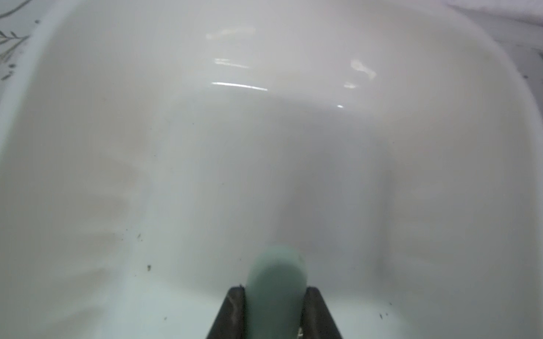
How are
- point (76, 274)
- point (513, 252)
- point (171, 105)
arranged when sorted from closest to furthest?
1. point (513, 252)
2. point (76, 274)
3. point (171, 105)

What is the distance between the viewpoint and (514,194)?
8.0 centimetres

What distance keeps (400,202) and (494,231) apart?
1.91 inches

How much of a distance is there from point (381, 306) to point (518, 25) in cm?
20.6

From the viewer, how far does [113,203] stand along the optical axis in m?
0.117

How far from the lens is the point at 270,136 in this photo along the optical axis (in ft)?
0.446

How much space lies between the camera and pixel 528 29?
17.2cm

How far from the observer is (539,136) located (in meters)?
0.078

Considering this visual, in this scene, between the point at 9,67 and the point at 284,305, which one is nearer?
the point at 284,305

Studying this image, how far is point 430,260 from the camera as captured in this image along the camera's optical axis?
0.369 feet

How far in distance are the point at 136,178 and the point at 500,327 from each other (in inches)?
6.10

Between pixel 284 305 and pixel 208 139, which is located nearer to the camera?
pixel 284 305

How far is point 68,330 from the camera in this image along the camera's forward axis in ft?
0.339

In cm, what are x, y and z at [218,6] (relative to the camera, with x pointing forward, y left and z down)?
(9.4, 2.1, -5.9)

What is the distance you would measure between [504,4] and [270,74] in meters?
0.194

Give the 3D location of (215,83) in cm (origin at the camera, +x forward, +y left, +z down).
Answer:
(13.3, 3.0, -4.4)

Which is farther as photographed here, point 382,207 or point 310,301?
point 382,207

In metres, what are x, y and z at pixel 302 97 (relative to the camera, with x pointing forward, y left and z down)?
(0.136, -0.017, -0.038)

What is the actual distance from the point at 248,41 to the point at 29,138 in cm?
8.4

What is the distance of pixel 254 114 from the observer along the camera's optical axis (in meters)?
0.136

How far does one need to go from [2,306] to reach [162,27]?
103mm

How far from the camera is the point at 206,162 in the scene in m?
0.132

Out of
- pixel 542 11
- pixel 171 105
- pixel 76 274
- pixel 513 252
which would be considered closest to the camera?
pixel 513 252
